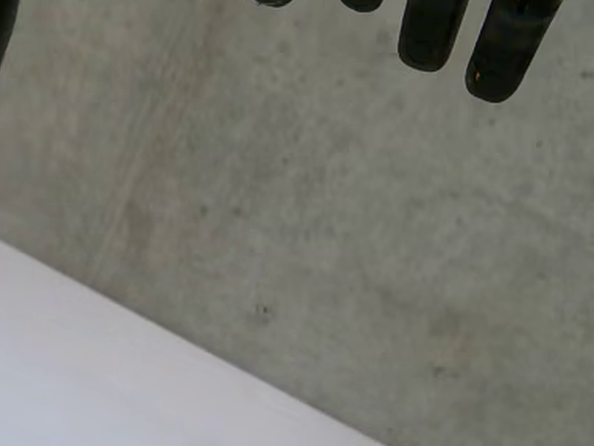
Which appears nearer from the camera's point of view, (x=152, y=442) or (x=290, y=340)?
(x=152, y=442)

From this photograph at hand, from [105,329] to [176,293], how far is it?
99 millimetres

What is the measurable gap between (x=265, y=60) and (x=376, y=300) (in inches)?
11.39

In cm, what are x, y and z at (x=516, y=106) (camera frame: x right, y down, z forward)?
(21.9, -11.7, 63.6)

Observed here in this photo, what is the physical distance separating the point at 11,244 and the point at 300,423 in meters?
0.418

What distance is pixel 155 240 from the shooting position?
2.357 feet

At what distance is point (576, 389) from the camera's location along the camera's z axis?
0.669 m

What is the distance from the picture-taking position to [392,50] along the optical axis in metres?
0.647

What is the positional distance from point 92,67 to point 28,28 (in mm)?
95

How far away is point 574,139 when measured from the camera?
633 mm

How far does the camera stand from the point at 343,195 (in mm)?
677

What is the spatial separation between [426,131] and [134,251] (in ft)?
1.180

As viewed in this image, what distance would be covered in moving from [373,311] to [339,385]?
0.320 feet

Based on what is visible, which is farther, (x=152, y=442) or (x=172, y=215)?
(x=172, y=215)

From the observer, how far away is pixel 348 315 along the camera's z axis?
695 mm

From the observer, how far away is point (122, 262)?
729 millimetres

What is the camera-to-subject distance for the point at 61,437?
46.9cm

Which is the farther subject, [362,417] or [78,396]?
[362,417]

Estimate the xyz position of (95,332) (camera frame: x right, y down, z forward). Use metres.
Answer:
(-0.216, 0.118, 0.644)

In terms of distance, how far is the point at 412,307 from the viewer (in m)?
0.682

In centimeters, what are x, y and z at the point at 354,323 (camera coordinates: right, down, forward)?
(6.3, 11.2, 69.5)
